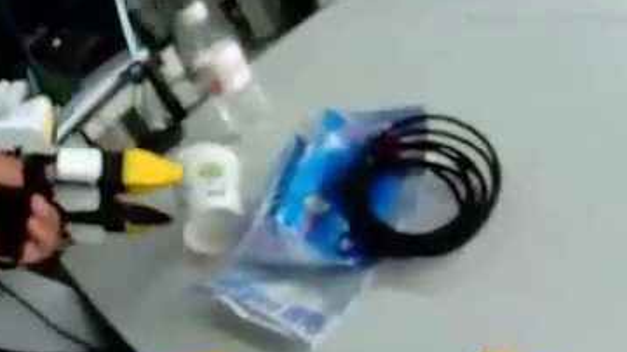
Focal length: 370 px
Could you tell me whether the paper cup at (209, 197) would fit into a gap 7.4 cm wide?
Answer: Yes
